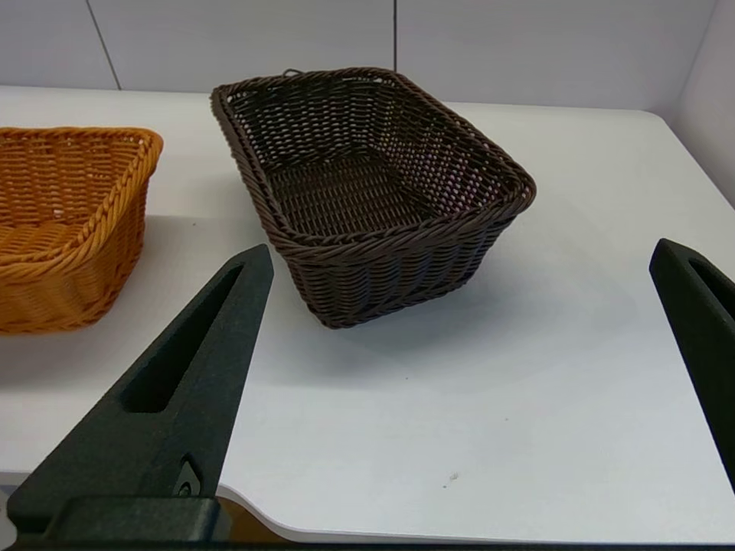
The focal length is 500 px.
The estimated depth of pixel (x=180, y=282) from the camera is 490 mm.
The estimated depth of pixel (x=580, y=287) from the camera is 494 mm.
The estimated depth of the orange basket at (x=24, y=222) from the camera is 558 mm.
The estimated depth of the dark basket at (x=368, y=183) from the camera is 616 mm.
The estimated depth of pixel (x=642, y=416) from the camera is 378 mm.
The estimated depth of pixel (x=684, y=455) from the camera is 351 mm.
Weighing pixel (x=112, y=360) against pixel (x=479, y=34) for camera distance, the nearer is pixel (x=112, y=360).
From the lens, pixel (x=573, y=513) is about 320 mm away.
